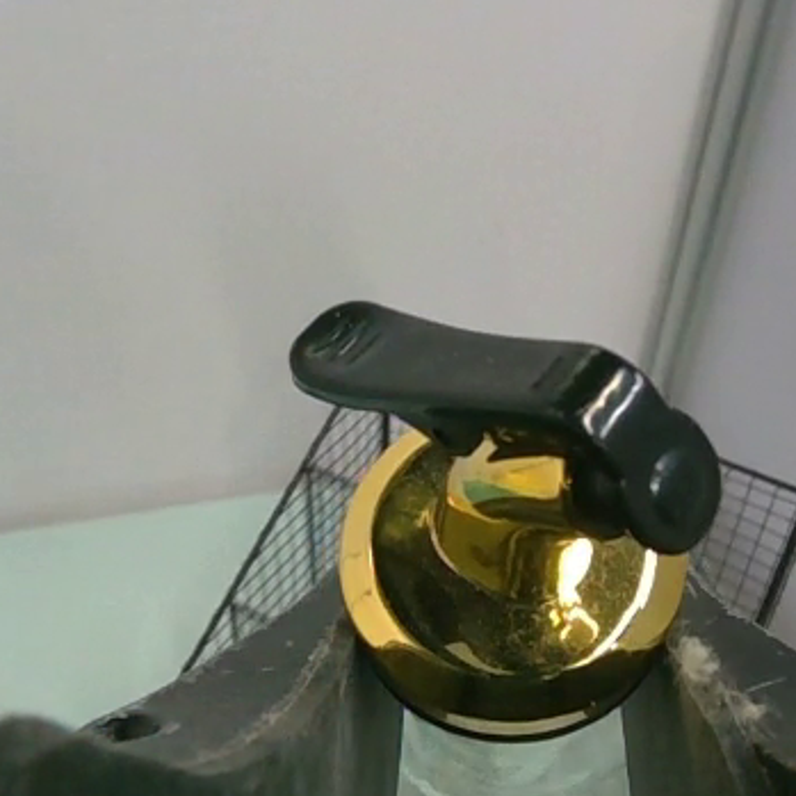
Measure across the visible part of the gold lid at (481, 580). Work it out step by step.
True span ≈ 3.7 cm
Edges: (360, 486), (626, 693)
Span in pixels = √((626 - 360)² + (693 - 486)²) = 337 px
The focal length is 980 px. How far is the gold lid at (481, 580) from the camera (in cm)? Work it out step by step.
Depth = focal length · true span / span in pixels = 980 · 3.7 / 337 = 10.8 cm
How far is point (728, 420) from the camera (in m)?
0.770
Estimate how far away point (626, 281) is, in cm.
77.9
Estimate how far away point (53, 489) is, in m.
0.723
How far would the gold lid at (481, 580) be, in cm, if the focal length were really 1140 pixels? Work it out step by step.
Depth = focal length · true span / span in pixels = 1140 · 3.7 / 337 = 12.5 cm
